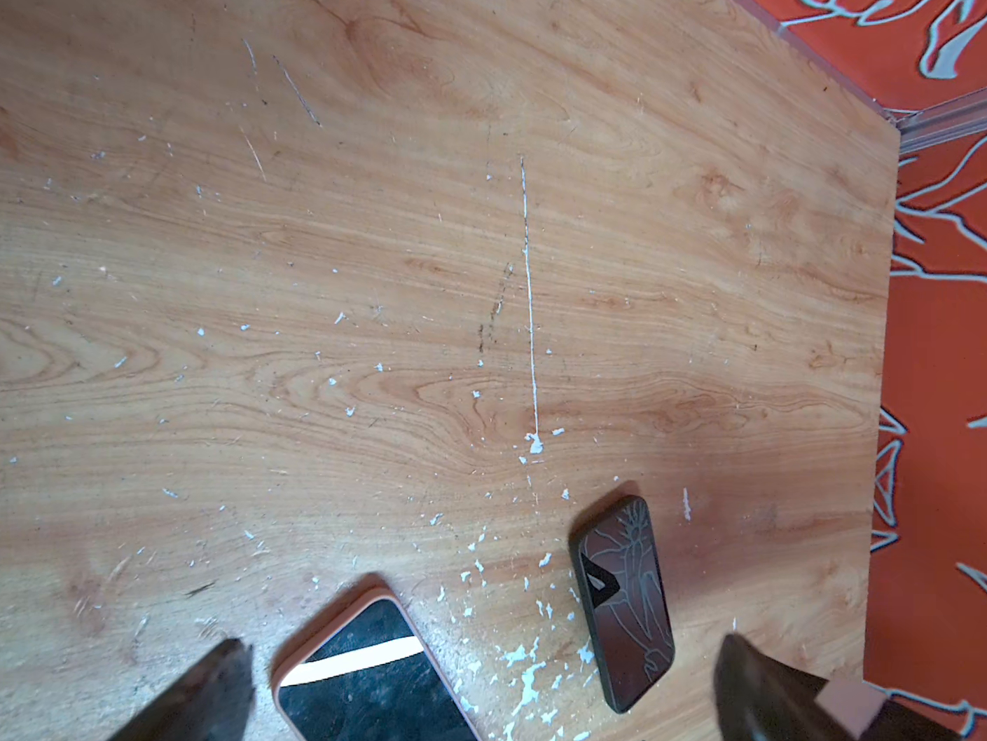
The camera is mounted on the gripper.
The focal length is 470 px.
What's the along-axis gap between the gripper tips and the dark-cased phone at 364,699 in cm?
9.8

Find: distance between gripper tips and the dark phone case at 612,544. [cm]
28.0

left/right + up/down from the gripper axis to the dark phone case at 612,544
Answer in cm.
right 10.4, then down 16.3

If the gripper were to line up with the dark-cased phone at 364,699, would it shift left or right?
left

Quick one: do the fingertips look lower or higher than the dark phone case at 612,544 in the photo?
lower

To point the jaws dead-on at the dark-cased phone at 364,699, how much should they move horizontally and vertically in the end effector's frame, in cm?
left 5.9, then down 16.8

